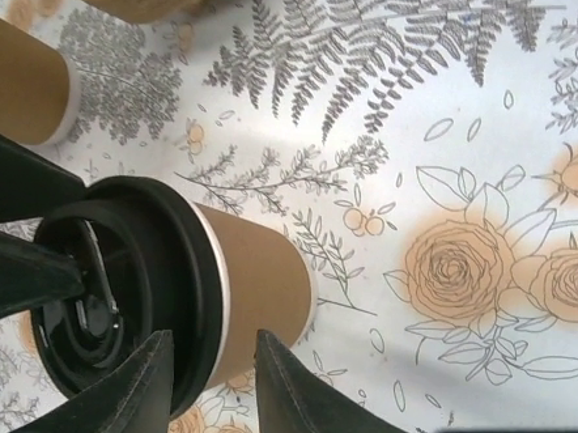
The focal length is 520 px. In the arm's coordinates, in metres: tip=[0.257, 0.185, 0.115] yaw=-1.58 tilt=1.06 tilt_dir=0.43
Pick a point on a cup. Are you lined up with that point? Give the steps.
Cup: at (166, 263)
Spot straight below the gripper: (224, 341)
Offset right in the picture ≈ -0.014 m
Offset up in the picture ≈ 0.024 m
Picture right, in the arm's axes = (cos(yaw), sin(yaw)) = (cos(-1.58), sin(-1.58)) = (-0.009, -1.000)
Picture up, in the arm's axes = (-sin(yaw), cos(yaw)) = (1.000, -0.009)
Move = offset right * picture right + offset up * picture up = -0.014 * (-0.009, -1.000) + 0.024 * (1.000, -0.009) = (0.024, 0.014) m
Target = tip + move = (0.257, 0.185) + (0.024, 0.014) = (0.281, 0.199) m
Length of the move = sqrt(0.024^2 + 0.014^2) = 0.028 m
Lined up (within 0.02 m)? 0.028 >= 0.02, so no
